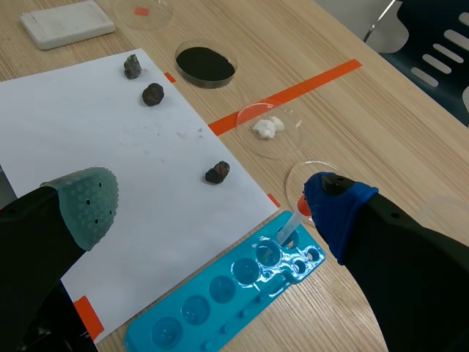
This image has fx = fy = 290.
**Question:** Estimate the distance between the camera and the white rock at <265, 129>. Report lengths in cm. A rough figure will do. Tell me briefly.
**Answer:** About 36 centimeters.

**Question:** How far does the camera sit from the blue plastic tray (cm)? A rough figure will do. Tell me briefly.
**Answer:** 19 centimeters from the camera.

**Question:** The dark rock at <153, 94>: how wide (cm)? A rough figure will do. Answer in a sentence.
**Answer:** I'd estimate 3 centimeters.

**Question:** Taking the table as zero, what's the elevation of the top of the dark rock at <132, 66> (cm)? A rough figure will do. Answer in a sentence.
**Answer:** Its top is 2 centimeters up.

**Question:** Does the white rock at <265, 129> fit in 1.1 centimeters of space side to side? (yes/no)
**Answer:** no

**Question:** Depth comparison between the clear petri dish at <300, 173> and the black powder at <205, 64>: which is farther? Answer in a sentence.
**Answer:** The black powder is further.

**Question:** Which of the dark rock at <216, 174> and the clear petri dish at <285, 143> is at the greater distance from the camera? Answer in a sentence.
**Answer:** The clear petri dish sits farther back.

